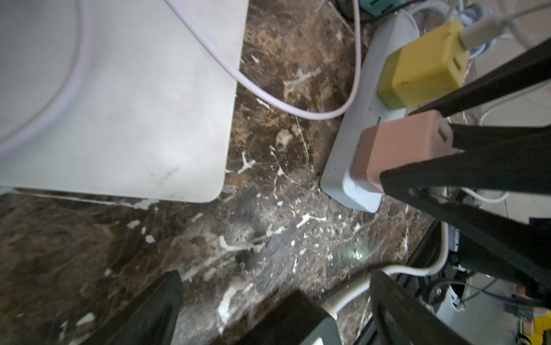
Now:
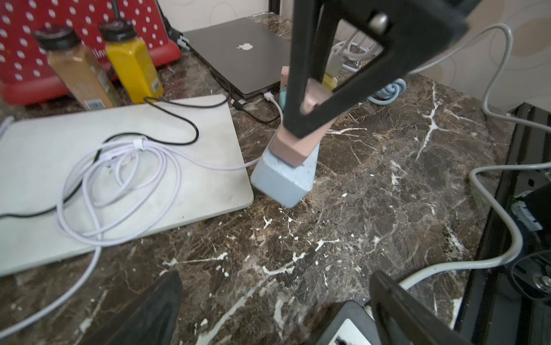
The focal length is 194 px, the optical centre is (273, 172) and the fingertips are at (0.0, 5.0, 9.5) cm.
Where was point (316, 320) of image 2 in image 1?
[269, 312]
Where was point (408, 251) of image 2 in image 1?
[374, 246]
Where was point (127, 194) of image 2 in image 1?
out of view
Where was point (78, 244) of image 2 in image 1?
out of view
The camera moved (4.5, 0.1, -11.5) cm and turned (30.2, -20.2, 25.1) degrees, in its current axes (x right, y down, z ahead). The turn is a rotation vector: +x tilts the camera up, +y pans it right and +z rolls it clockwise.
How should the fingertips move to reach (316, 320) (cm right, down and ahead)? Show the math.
In image 1: (269, 312)
Lens distortion: small
Corrected for the turn = (269, 312) rotated by (-30.2, 20.2, -25.1) degrees = (568, 626)
Disparity in y = 626 − 320 = 306 px
Pixels from centre = 626 − 172 = 454 px
Depth = (focal length × move down − pixels from centre × move ahead) / disparity = (194 × 0.1 − 454 × (-11.5)) / 306 = (19.4 − (-5221)) / 306 = 5240.4 / 306 = 17.1 cm
Right of the camera ≈ 3.8 cm
Down from the camera ≈ 12.3 cm
From the fingertips = (right, down, depth) − fingertips = (3.8, 12.3, 17.1) − (0.0, 5.0, 9.5) = (3.8, 7.3, 7.6) cm
Would the fingertips close on that exact spot? no
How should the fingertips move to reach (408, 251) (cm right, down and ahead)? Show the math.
In image 1: (374, 246)
Lens distortion: small
Corrected for the turn = (374, 246) rotated by (-30.2, 20.2, -25.1) degrees = (664, 349)
Disparity in x = 664 − 408 = 256 px
Pixels from centre = 664 − 273 = 391 px
Depth = (focal length × move right − pixels from centre × move ahead) / disparity = (194 × 4.5 − 391 × (-11.5)) / 256 = (873 − (-4496.5)) / 256 = 5369.5 / 256 = 21.0 cm
Right of the camera ≈ 14.8 cm
Down from the camera ≈ 8.1 cm
From the fingertips = (right, down, depth) − fingertips = (14.8, 8.1, 21.0) − (0.0, 5.0, 9.5) = (14.8, 3.1, 11.5) cm
Would the fingertips close on that exact spot? no
